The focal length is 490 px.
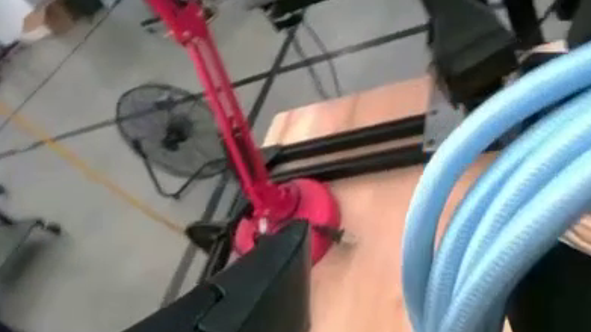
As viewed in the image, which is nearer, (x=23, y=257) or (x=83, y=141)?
(x=23, y=257)

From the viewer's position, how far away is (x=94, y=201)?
10.893 feet

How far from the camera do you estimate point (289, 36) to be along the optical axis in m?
3.392

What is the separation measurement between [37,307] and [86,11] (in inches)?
166.19

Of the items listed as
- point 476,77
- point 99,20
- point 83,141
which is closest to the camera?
point 476,77

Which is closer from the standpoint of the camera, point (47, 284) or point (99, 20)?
point (47, 284)

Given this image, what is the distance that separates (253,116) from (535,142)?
2882mm

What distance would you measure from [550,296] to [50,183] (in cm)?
426.6

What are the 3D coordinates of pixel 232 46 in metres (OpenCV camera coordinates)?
(-0.481, -0.938, 3.870)

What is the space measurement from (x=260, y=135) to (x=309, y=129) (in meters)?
1.968

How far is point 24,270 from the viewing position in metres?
3.163

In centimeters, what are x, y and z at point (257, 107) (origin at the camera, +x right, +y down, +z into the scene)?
(-21.4, -34.7, 294.4)

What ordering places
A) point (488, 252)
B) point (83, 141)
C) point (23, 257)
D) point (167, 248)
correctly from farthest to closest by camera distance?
point (83, 141) → point (23, 257) → point (167, 248) → point (488, 252)

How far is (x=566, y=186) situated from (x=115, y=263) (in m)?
2.835

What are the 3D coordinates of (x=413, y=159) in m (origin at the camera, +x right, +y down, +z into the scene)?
(0.153, -0.009, 0.617)

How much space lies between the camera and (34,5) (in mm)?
5873

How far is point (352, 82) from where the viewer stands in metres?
2.569

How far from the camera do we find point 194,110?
2357 mm

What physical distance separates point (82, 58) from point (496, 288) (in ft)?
19.867

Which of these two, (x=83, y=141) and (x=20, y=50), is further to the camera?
(x=20, y=50)

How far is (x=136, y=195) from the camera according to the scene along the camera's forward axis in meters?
3.057

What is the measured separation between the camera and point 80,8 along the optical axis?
5940mm

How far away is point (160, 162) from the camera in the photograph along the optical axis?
8.640ft
